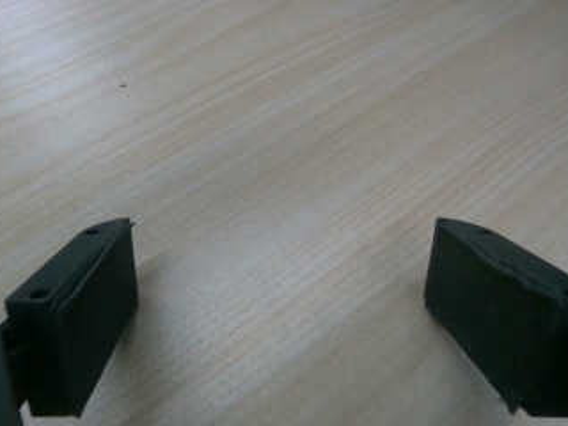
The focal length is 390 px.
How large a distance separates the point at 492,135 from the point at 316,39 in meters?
0.078

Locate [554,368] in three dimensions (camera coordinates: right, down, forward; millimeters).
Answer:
(45, 26, 68)

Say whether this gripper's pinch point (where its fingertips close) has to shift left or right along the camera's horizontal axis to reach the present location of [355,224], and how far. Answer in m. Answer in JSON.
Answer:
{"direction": "right", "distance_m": 0.023}

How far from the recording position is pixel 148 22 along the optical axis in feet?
0.527

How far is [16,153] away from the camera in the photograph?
12.3cm

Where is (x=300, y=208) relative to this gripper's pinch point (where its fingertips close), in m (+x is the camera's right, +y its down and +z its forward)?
(0.006, -0.009, 0.010)

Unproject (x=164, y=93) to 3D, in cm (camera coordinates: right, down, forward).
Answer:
(-4.5, -4.5, 14.2)

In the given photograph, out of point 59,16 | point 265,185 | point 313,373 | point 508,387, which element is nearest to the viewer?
point 508,387

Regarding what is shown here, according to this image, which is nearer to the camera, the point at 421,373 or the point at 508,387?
the point at 508,387

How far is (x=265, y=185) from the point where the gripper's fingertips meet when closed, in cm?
2.2

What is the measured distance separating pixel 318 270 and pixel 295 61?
89 millimetres

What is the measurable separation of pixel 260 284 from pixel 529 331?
6.4cm

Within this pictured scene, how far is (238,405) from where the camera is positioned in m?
0.095

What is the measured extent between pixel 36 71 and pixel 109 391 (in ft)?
0.404

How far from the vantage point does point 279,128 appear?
0.138 meters

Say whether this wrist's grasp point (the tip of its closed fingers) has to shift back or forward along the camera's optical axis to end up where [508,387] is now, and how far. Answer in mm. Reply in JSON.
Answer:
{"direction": "back", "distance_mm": 39}

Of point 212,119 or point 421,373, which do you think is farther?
point 212,119

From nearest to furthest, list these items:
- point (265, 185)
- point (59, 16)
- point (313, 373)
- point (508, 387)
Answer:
1. point (508, 387)
2. point (313, 373)
3. point (265, 185)
4. point (59, 16)

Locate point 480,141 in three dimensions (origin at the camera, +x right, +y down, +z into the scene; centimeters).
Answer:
(6.9, -2.6, 14.3)

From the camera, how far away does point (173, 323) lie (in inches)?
4.03

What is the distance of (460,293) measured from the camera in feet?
0.278

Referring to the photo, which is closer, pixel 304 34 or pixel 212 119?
pixel 212 119

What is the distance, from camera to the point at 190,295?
0.350 ft

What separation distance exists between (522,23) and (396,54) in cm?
6.4

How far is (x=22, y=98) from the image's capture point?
135mm

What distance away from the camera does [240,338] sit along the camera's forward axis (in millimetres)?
103

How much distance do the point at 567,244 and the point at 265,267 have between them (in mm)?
93
